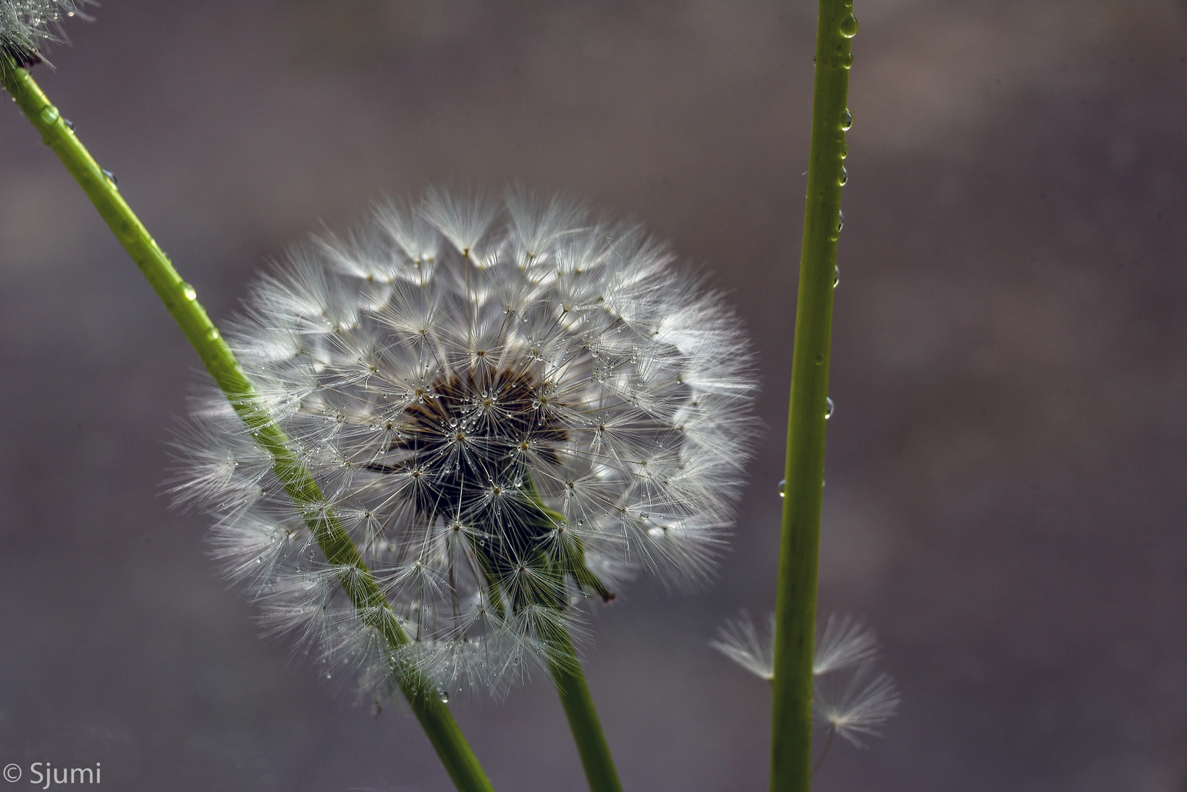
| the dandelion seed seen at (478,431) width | 0.04m |
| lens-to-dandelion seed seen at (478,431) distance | 0.07m |
